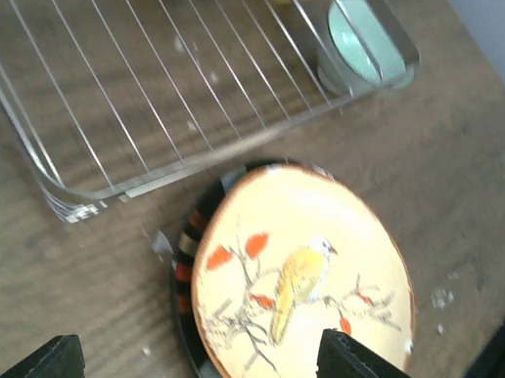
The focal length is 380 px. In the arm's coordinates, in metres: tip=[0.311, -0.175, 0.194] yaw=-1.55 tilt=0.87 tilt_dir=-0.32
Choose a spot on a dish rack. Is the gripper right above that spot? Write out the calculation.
Dish rack: pixel (132, 84)
Spot straight below the gripper: (102, 362)
Offset right in the picture ≈ 0.007 m
Offset up in the picture ≈ 0.222 m
Picture right, in the arm's axes = (cos(yaw), sin(yaw)) = (cos(-1.55), sin(-1.55)) = (0.021, -1.000)
Picture up, in the arm's axes = (-sin(yaw), cos(yaw)) = (1.000, 0.021)
Move = offset right × picture right + offset up × picture up = 0.007 × (0.021, -1.000) + 0.222 × (1.000, 0.021) = (0.222, -0.002) m
New position = tip + move = (0.311, -0.175) + (0.222, -0.002) = (0.533, -0.177) m
Distance to move = √(0.222² + (-0.002)²) = 0.222 m
Lined up (within 0.02 m)? 0.222 ≥ 0.02, so no
